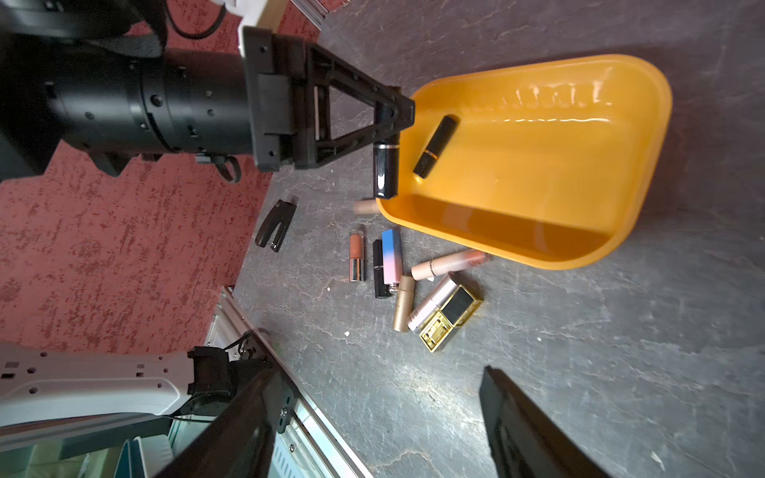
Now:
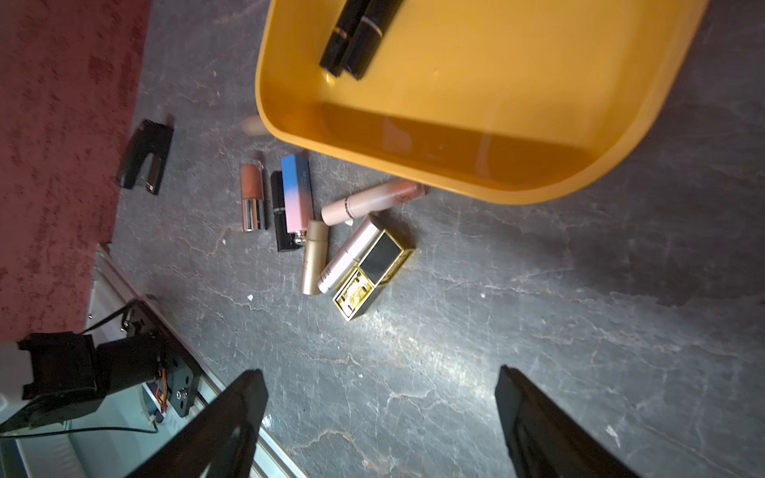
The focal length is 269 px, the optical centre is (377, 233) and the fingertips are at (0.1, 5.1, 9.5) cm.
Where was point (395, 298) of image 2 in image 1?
[468, 338]
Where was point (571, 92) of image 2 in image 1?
[596, 197]
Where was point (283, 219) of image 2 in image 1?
[380, 274]
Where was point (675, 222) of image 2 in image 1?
[684, 289]
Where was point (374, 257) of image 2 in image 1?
[452, 305]
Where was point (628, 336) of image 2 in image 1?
[659, 376]
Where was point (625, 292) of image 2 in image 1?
[653, 341]
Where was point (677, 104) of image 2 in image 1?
[672, 208]
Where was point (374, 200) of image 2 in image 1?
[452, 263]
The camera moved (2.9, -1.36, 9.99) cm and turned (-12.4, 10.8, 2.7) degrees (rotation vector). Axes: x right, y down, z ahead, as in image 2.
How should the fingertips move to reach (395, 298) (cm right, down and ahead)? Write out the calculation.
Same point in image 1: (468, 338)
Lens distortion: small, but non-square pixels can throw off triangulation
Depth ≈ 22.4 cm
Right of the camera ≈ 1.6 cm
Down from the camera ≈ 5.0 cm
Offset = (right, down, depth) - fingertips = (1.6, 5.0, 22.4) - (0.1, 5.1, 9.5) = (1.5, -0.1, 12.9) cm
Between the fingers? no
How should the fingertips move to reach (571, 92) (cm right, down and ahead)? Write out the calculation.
Same point in image 1: (596, 197)
Lens distortion: small
Corrected for the turn = (596, 197) rotated by (12.4, -10.8, -2.7) degrees = (528, 135)
Disparity in x = 528 - 571 = -43 px
Pixels from centre = 528 - 377 = 151 px
Depth = (focal length × move right - pixels from centre × move ahead) / disparity = (269 × 2.9 - 151 × 9.99) / (-43) = (780.1 - 1508.49) / (-43) = -728.39 / (-43) = 16.9 cm
Right of the camera ≈ 12.2 cm
Down from the camera ≈ -8.3 cm
Offset = (right, down, depth) - fingertips = (12.2, -8.3, 16.9) - (0.1, 5.1, 9.5) = (12.1, -13.4, 7.4) cm
Between the fingers? no
